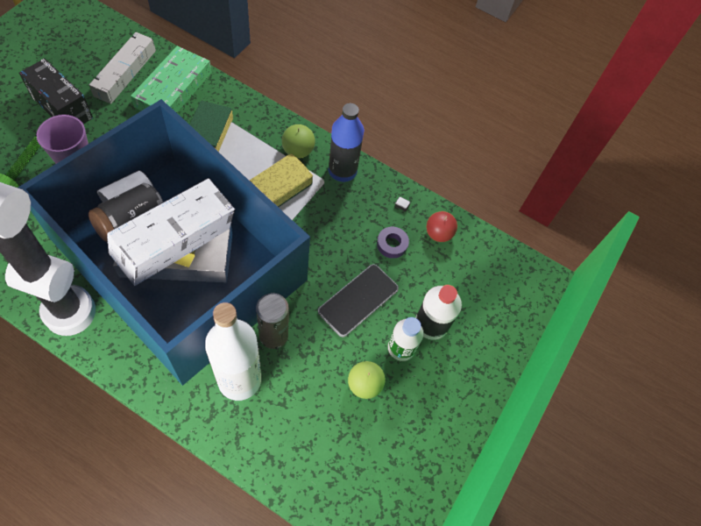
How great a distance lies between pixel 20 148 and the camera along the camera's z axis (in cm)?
129.5

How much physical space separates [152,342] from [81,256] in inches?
7.17

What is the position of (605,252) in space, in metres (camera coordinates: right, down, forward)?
(0.432, -0.017, 1.069)

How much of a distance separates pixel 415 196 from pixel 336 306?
30.8cm

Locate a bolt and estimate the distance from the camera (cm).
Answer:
(20,164), 124.1 cm

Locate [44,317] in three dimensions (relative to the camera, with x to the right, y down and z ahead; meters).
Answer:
(-0.534, 0.095, 1.098)

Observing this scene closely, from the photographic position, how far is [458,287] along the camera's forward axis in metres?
1.24

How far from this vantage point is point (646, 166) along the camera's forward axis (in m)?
2.62

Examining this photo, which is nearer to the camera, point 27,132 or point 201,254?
point 201,254

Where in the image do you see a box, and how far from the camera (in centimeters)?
[170, 231], 103.9 centimeters

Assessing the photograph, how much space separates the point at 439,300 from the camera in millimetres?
1084

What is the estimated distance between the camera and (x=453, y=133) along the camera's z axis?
2606 millimetres

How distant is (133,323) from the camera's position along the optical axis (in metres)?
1.04

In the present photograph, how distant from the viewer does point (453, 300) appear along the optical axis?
1.07 metres

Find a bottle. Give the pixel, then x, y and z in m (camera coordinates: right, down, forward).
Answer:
(406, 339), at (0.096, 0.132, 1.082)

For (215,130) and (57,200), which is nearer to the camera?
(57,200)

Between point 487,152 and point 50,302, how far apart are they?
6.354 ft

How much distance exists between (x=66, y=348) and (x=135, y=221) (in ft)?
0.91

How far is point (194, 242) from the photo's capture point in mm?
1088

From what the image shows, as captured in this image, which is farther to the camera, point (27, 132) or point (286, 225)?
point (27, 132)
